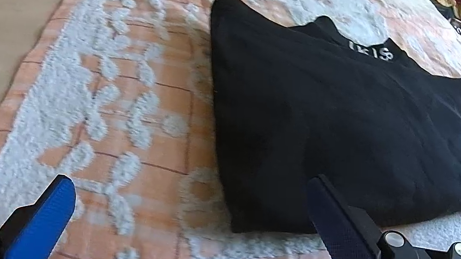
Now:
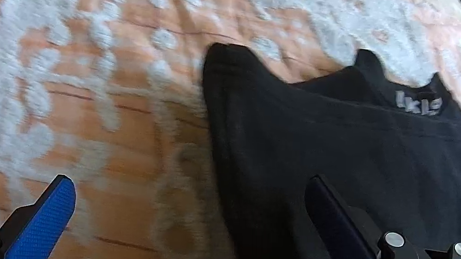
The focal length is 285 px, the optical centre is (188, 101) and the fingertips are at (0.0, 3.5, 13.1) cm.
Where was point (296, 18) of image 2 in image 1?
[275, 4]
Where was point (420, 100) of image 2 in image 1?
[370, 48]
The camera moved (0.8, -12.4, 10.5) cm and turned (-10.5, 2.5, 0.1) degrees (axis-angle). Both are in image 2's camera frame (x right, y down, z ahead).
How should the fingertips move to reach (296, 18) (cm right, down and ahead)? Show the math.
Match in image 1: (275, 4)
Lens distortion: significant, but it mostly cancels in the depth
Corrected for the turn = (275, 4) rotated by (10.5, -2.5, -0.1) degrees = (268, -57)
Shift in y = -57 - 18 = -75 px
Pixels from centre = -57 - 101 = -158 px
Depth = (focal length * move down - pixels from centre * move ahead) / shift = (285 * (-12.4) - (-158) * 10.5) / (-75) = (-3534 - (-1659)) / (-75) = -1875 / (-75) = 25.0 cm
Right of the camera ≈ 10.3 cm
Down from the camera ≈ -7.9 cm
From the fingertips = (right, down, depth) - fingertips = (10.3, -7.9, 25.0) - (0.0, 3.5, 13.1) = (10.3, -11.4, 11.9) cm
Between the fingers? no
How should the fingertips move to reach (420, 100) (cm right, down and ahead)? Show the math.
Match in image 1: (370, 48)
Lens distortion: too large to triangulate
Depth ≈ 20.1 cm
Right of the camera ≈ 21.7 cm
Down from the camera ≈ -0.1 cm
From the fingertips = (right, down, depth) - fingertips = (21.7, -0.1, 20.1) - (0.0, 3.5, 13.1) = (21.7, -3.6, 7.0) cm
Between the fingers? no
